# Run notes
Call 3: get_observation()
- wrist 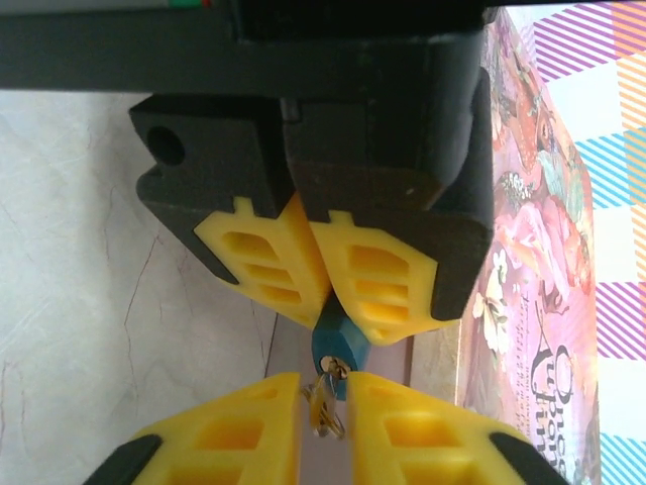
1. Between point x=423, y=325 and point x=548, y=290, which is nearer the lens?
Point x=423, y=325.
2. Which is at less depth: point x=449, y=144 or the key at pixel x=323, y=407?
Point x=449, y=144.
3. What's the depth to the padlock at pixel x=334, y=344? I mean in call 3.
About 3.8 inches.
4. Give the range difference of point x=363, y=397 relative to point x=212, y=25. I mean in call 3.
About 1.5 inches.
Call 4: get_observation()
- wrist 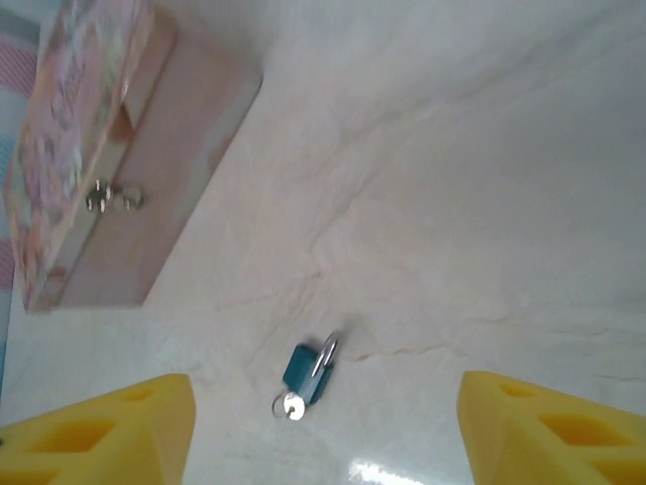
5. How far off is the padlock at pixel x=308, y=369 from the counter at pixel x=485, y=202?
About 5.0 inches.
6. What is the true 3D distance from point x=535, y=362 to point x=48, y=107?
About 14.8 inches.
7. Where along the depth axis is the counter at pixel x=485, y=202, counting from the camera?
About 7.0 inches.
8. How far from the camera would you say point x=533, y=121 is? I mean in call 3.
About 7.0 inches.
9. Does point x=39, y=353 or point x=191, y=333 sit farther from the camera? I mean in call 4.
Point x=39, y=353.
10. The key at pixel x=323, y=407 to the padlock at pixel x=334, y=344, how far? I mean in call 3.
About 0.7 inches.
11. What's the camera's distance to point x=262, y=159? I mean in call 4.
About 10.8 inches.
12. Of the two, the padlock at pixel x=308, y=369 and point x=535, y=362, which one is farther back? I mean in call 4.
The padlock at pixel x=308, y=369.
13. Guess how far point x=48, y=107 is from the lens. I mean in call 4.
About 12.4 inches.
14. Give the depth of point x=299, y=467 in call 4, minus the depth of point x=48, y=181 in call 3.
4.5 inches.
